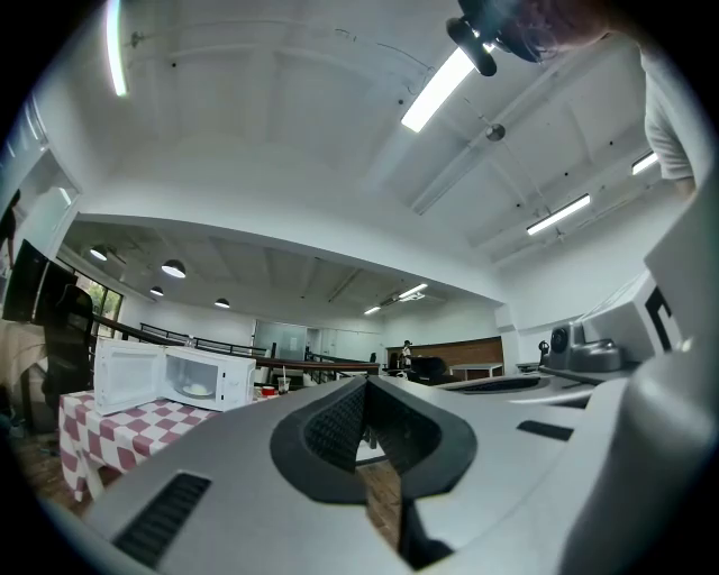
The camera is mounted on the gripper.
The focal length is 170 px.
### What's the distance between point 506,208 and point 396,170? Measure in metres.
about 2.05m

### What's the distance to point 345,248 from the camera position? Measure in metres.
about 1.89m

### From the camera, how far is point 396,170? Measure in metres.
about 2.13m

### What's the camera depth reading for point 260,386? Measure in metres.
about 1.08m

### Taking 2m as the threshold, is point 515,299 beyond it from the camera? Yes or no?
yes

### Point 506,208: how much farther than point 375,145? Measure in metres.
about 0.43m

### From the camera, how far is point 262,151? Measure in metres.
about 1.82m

